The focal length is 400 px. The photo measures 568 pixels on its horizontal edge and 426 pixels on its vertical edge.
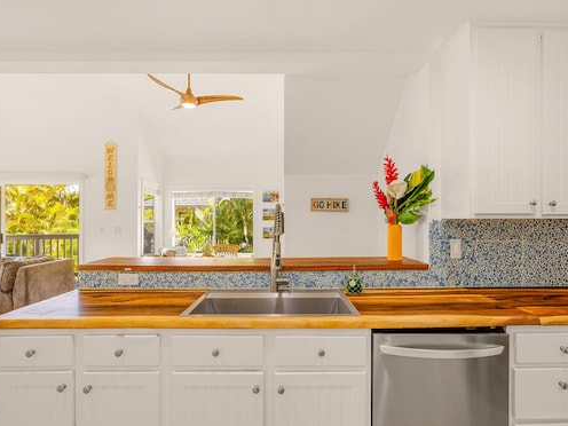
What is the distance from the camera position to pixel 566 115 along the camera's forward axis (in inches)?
82.7

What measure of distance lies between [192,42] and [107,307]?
4.99 feet

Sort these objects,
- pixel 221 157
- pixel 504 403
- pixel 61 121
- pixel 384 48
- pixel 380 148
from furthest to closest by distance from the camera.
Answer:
pixel 221 157, pixel 61 121, pixel 380 148, pixel 384 48, pixel 504 403

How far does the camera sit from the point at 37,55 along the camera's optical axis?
243cm

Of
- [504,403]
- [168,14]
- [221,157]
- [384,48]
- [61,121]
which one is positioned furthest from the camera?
[221,157]

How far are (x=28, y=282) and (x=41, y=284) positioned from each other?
24 cm

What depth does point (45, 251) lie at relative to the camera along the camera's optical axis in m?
7.18

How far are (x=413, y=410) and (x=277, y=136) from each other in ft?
22.1

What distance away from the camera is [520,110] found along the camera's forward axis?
6.87 ft

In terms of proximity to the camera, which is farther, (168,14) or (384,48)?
(384,48)

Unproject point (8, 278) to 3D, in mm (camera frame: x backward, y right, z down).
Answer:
(-4957, -3402, 819)

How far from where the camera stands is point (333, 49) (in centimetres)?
240

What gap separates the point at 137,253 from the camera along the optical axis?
6.97m

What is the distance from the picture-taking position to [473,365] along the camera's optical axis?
1.66m

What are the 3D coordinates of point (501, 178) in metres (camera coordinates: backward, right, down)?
(-2.08, 1.16, -0.18)

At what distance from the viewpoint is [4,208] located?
6974 mm

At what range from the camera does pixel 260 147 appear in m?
8.19

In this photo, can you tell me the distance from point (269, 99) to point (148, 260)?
16.0 ft

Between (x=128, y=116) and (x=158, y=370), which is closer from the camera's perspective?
(x=158, y=370)

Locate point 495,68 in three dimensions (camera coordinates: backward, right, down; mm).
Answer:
(-2091, 1122, -767)

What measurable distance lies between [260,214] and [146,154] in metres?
2.54

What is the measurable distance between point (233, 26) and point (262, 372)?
5.72ft

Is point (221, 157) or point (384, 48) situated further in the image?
point (221, 157)
